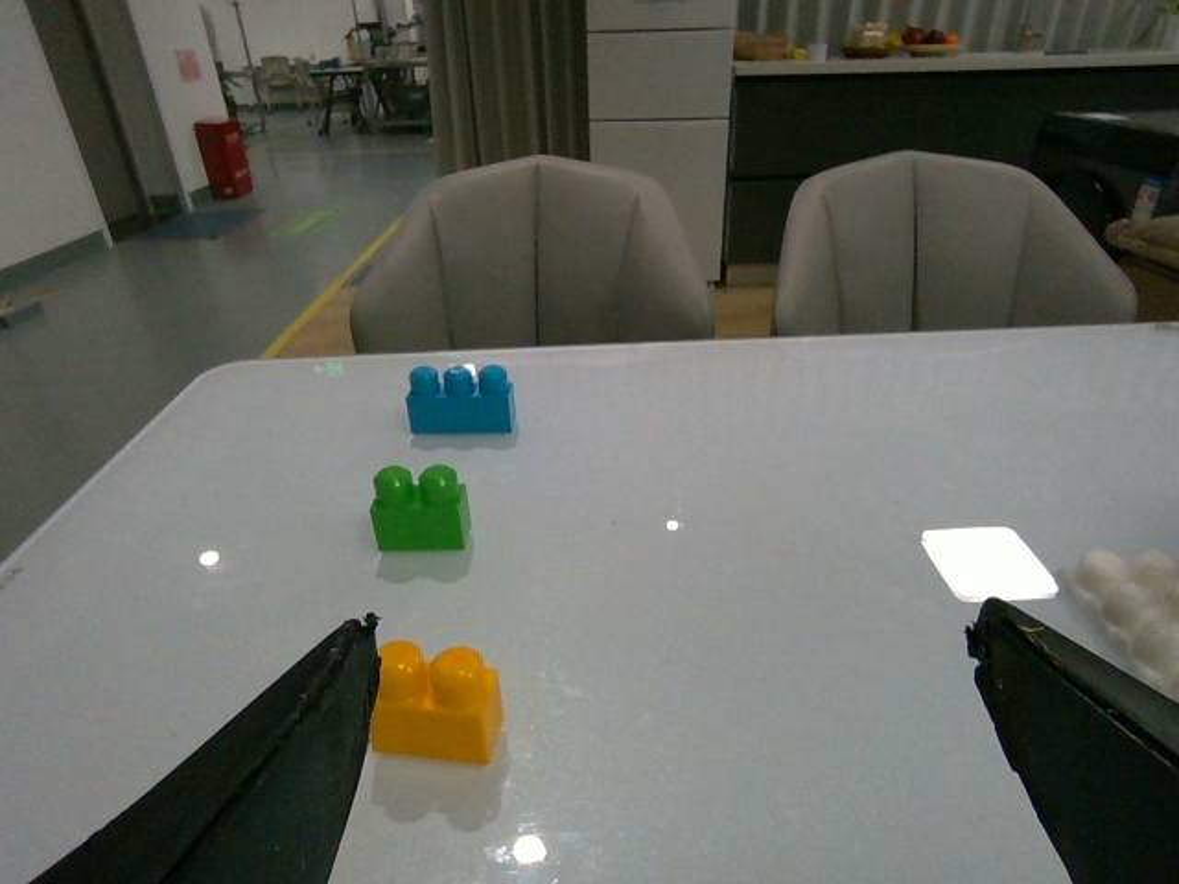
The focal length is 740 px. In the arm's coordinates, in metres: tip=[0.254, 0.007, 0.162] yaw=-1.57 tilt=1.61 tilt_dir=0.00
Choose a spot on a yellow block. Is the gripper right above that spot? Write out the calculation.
Yellow block: at (437, 704)
Spot straight below the gripper: below the picture
Gap right in the picture ≈ -0.078 m
Gap up in the picture ≈ 0.185 m
Picture right, in the arm's axes = (cos(yaw), sin(yaw)) = (cos(-1.57), sin(-1.57)) = (0.001, -1.000)
Picture up, in the arm's axes = (-sin(yaw), cos(yaw)) = (1.000, 0.001)
Move = gap right × picture right + gap up × picture up = -0.078 × (0.001, -1.000) + 0.185 × (1.000, 0.001) = (0.185, 0.078) m
New position = tip + move = (0.254, 0.007) + (0.185, 0.078) = (0.439, 0.085) m
Length of the move = √(0.185² + 0.078²) = 0.201 m
Lined up (within 0.02 m)? 0.201 ≥ 0.02, so no
